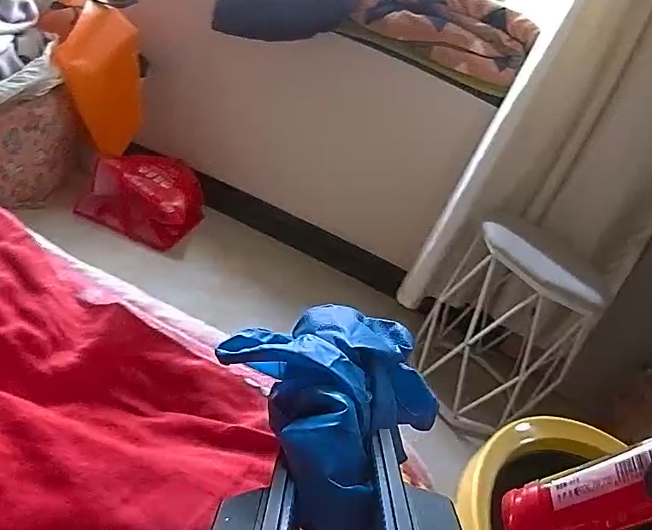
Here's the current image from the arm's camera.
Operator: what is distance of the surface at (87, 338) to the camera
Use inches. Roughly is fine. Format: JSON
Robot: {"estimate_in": 11}
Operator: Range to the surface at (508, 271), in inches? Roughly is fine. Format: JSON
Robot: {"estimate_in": 44}
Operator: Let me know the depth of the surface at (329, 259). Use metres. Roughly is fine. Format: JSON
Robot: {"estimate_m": 1.59}
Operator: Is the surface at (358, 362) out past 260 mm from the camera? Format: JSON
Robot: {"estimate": false}
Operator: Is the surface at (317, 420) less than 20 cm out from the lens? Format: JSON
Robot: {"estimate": true}
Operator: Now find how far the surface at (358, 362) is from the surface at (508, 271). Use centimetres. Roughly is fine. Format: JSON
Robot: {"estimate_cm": 108}
